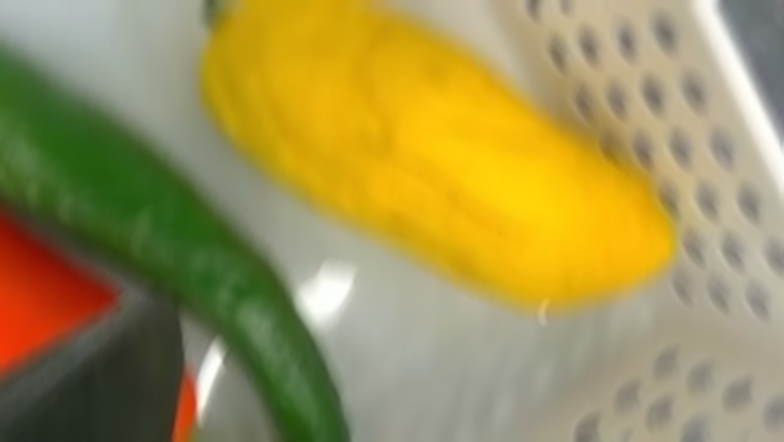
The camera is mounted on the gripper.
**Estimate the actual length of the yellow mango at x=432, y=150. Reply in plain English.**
11.8 centimetres or so.

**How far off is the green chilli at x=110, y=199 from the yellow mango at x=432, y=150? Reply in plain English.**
Close to 6.9 centimetres.

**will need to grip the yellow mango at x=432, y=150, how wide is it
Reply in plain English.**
About 4.6 centimetres, judging by the image.

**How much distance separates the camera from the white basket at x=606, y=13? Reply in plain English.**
Estimated at 24.7 centimetres.

